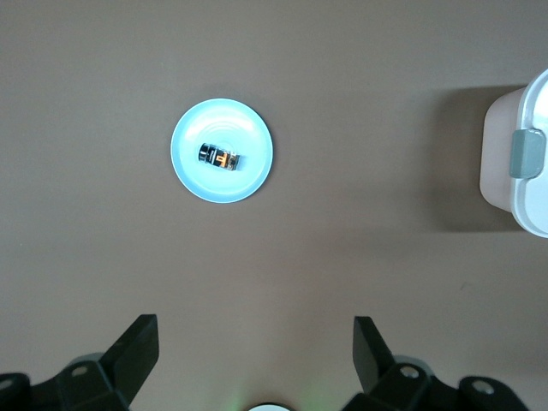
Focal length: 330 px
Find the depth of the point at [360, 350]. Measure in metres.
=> ~0.138 m
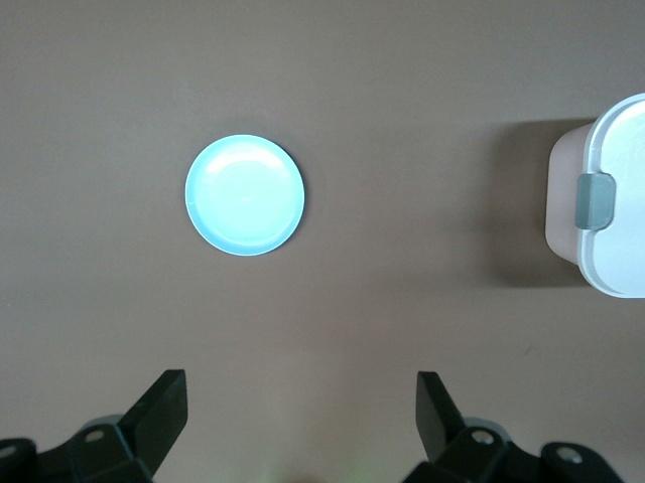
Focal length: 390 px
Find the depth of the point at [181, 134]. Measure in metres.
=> ~0.601 m
